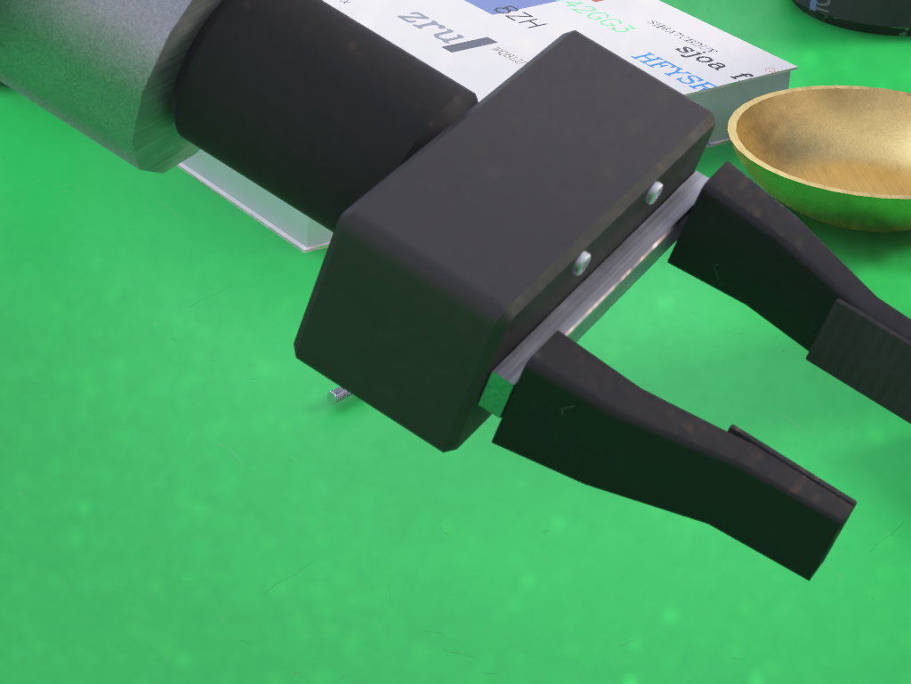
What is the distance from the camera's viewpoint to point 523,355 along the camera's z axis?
514 mm

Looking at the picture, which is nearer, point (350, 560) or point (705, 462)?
point (705, 462)

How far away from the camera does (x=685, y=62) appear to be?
994 millimetres

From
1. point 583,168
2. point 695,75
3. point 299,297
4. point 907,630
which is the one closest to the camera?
point 583,168

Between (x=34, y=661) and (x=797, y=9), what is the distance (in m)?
0.563

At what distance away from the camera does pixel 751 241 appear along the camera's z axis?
1.851 ft

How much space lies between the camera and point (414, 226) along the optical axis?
0.509 m

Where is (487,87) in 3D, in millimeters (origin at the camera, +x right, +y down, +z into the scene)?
(12, -92, 962)

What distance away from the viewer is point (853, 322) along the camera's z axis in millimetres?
553

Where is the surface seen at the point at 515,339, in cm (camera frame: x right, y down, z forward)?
(1.2, 0.0, 51.3)

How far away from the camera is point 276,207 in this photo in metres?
0.899

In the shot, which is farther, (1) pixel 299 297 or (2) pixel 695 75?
(2) pixel 695 75

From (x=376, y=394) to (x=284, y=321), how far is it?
0.324 m

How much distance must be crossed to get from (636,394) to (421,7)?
0.545 meters

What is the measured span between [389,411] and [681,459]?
0.194 feet

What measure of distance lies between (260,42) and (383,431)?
0.254 meters

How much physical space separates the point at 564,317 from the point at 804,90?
0.467 m

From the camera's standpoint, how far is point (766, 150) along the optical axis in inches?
37.65

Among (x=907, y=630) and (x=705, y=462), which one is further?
(x=907, y=630)

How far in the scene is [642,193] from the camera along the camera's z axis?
544 millimetres

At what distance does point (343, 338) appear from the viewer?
51.9cm

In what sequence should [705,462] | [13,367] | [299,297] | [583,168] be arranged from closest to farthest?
[705,462], [583,168], [13,367], [299,297]

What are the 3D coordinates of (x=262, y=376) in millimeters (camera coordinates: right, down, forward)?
(-59, 10, 809)
